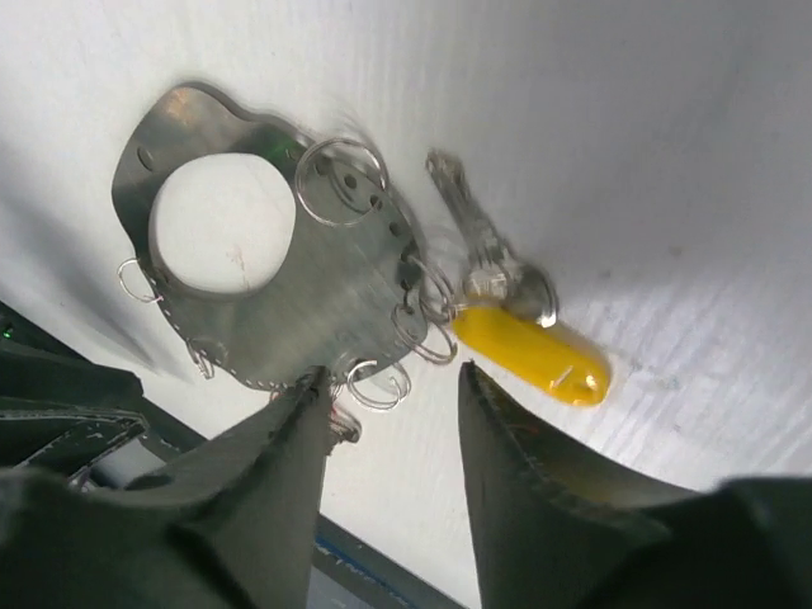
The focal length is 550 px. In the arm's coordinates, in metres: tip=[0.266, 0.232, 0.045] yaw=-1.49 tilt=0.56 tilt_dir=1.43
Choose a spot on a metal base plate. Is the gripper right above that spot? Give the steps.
Metal base plate: at (312, 320)
Where the gripper would land: (442, 312)
Gap right in the image ≈ -0.055 m
Gap up in the image ≈ -0.032 m
Image right, in the arm's axes = (cos(yaw), sin(yaw)) = (cos(-1.49), sin(-1.49)) = (0.081, -0.997)
Image up, in the arm's axes = (-sin(yaw), cos(yaw)) = (0.997, 0.081)
Move = gap right · image right + gap up · image up = -0.055 · (0.081, -0.997) + (-0.032) · (0.997, 0.081) = (-0.036, 0.052) m
Target = tip + move = (0.266, 0.232) + (-0.036, 0.052) = (0.230, 0.284) m
Length of the move = √((-0.036)² + 0.052²) = 0.063 m
Lined up (within 0.02 m)? 0.063 ≥ 0.02, so no
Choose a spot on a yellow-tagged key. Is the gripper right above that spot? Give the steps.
Yellow-tagged key: at (525, 349)
Where the gripper would land: (442, 312)
Gap right in the image ≈ 0.028 m
Gap up in the image ≈ 0.005 m (measured in the arm's xy plane; from this camera angle, the point appears below the landing spot)
Image right, in the arm's axes = (cos(yaw), sin(yaw)) = (cos(-1.49), sin(-1.49)) = (0.081, -0.997)
Image up, in the arm's axes = (-sin(yaw), cos(yaw)) = (0.997, 0.081)
Move = gap right · image right + gap up · image up = 0.028 · (0.081, -0.997) + 0.005 · (0.997, 0.081) = (0.007, -0.028) m
Target = tip + move = (0.266, 0.232) + (0.007, -0.028) = (0.273, 0.204) m
Length of the move = √(0.007² + (-0.028)²) = 0.029 m
Lined up (within 0.02 m)? 0.029 ≥ 0.02, so no
